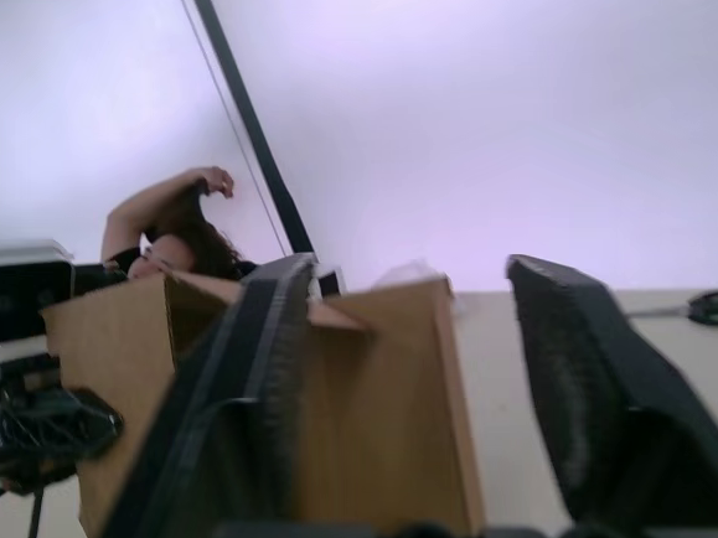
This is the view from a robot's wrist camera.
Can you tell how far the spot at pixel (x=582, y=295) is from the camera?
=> 0.074 metres.
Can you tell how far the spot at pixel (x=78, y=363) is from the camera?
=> 0.200 metres.
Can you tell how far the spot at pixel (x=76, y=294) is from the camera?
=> 0.248 metres.
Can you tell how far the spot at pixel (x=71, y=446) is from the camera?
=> 0.190 metres.
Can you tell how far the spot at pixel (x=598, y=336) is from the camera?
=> 0.068 metres.
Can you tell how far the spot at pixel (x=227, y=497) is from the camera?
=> 0.077 metres.
